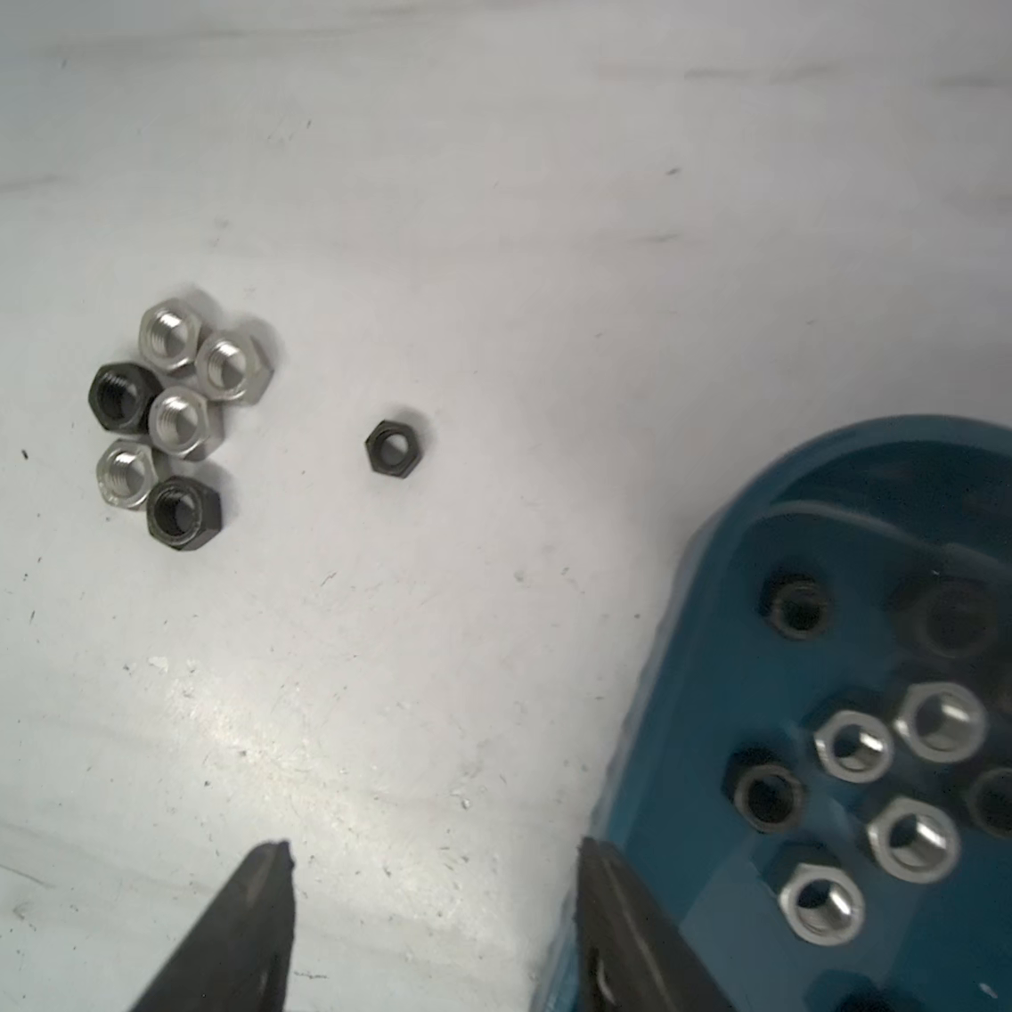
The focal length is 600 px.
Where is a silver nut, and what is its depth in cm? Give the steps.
Position in the image: (910, 833)
Endpoints: (885, 871), (944, 812)
Size in pixels = sqrt((944 - 885)^2 + (871 - 812)^2) = 83 px
Physical size ≈ 2.4 cm
Depth = focal length * physical size / size in pixels = 600 * 2.4 / 83 = 17.3 cm
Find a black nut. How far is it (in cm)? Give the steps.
Position in the image: (185, 518)
Endpoints: (146, 513), (221, 513)
Size in pixels = 221 - 146 = 75 px
Physical size ≈ 2.7 cm
Depth = focal length * physical size / size in pixels = 600 * 2.7 / 75 = 21.6 cm
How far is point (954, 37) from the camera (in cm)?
19.5
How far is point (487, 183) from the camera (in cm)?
21.6
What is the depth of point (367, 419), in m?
0.221
